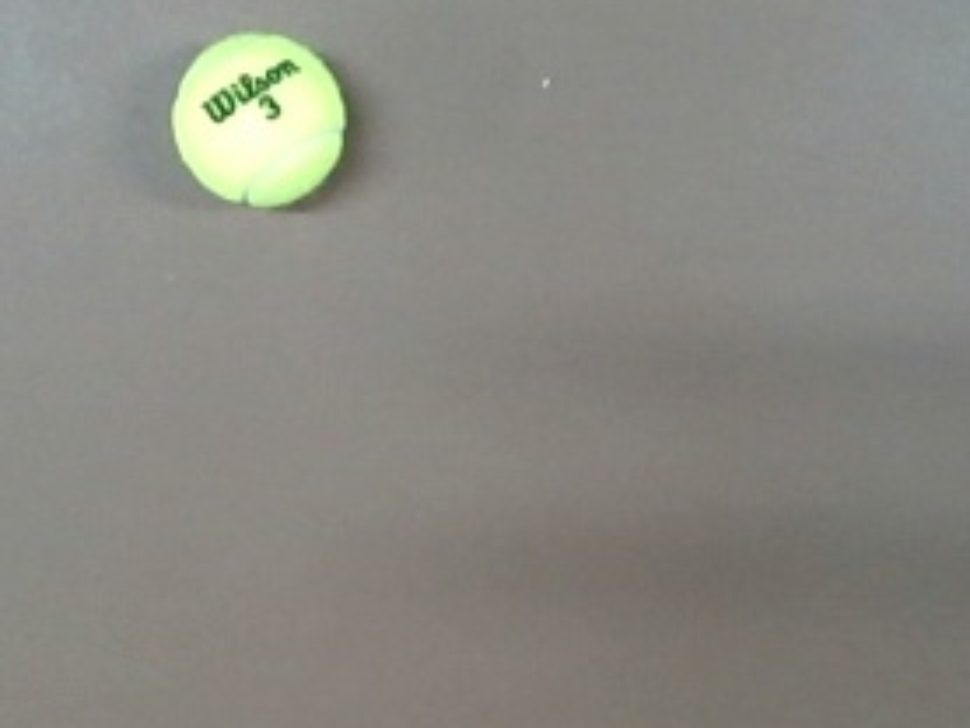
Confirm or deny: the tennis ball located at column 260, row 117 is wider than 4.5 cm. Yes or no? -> Yes
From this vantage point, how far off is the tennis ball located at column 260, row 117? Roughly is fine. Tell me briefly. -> 52 cm from the camera.
